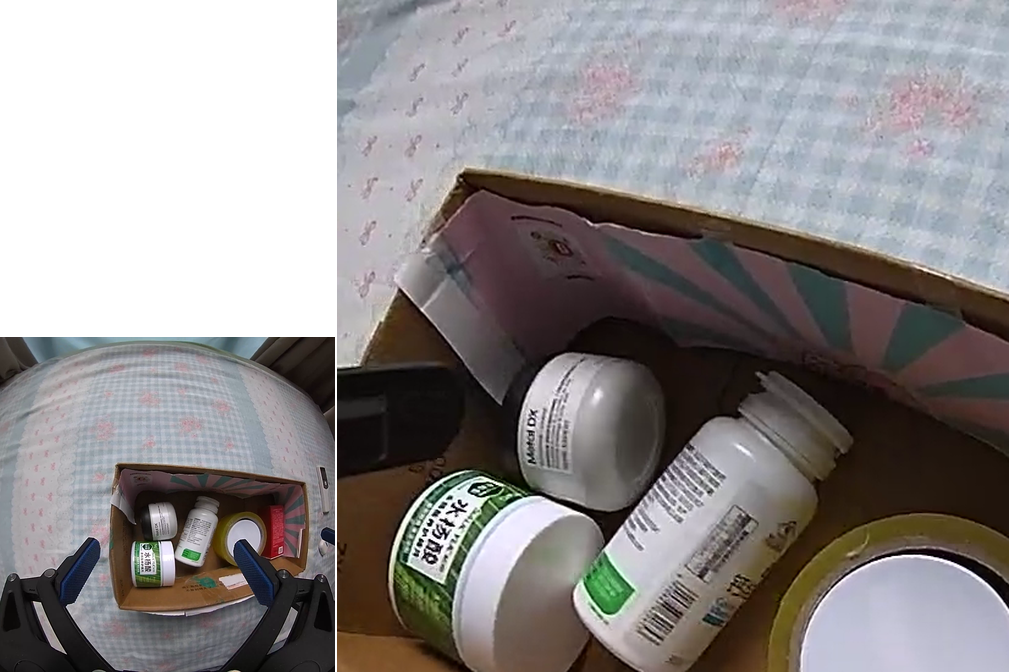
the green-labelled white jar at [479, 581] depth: 23 cm.
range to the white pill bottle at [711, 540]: 23 cm.
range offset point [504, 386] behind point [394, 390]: 16 cm.
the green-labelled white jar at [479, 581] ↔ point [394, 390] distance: 12 cm.
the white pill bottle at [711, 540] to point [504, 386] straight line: 11 cm.
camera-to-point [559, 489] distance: 26 cm.
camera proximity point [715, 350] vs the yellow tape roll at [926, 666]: The yellow tape roll at [926, 666].
